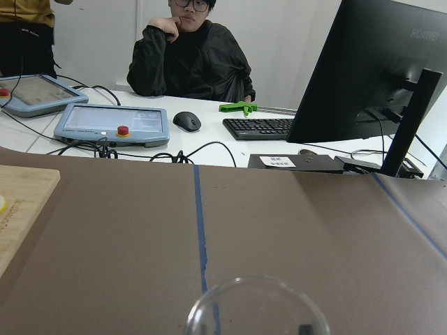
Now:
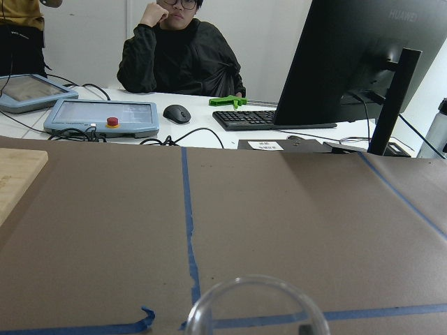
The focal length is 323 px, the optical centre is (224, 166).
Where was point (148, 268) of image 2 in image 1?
[162, 307]
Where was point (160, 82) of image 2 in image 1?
[170, 85]
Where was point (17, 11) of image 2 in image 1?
[27, 8]
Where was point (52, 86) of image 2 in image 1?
[62, 88]
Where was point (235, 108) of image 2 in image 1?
[246, 115]
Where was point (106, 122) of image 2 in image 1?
[116, 130]
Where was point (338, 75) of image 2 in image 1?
[355, 93]
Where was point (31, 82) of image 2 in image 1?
[41, 84]
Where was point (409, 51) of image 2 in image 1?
[429, 74]
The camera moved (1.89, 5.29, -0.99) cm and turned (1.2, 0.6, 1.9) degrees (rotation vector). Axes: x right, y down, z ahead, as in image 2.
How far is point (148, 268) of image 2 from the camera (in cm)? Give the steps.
Match in image 1: (162, 307)
Lens distortion: small
With the camera's turn undone = (162, 307) rotated by (-1.2, -0.6, -1.9) degrees = (163, 317)
Shift in y = 317 - 268 = 49 px
Pixels from centre = 317 - 166 = 151 px
Depth = (focal length * move down - pixels from centre * move ahead) / shift = (323 * 5.29 - 151 * (-0.99)) / 49 = (1708.67 - (-149.49)) / 49 = 1858.16 / 49 = 37.9 cm
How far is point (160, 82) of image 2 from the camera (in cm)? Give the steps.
Match in image 1: (170, 85)
Lens distortion: small
With the camera's turn undone = (170, 85) rotated by (-1.2, -0.6, -1.9) degrees = (164, 94)
Shift in y = 94 - 82 = 12 px
Pixels from centre = 94 - 166 = -72 px
Depth = (focal length * move down - pixels from centre * move ahead) / shift = (323 * 5.29 - (-72) * (-0.99)) / 12 = (1708.67 - 71.28) / 12 = 1637.39 / 12 = 136.4 cm
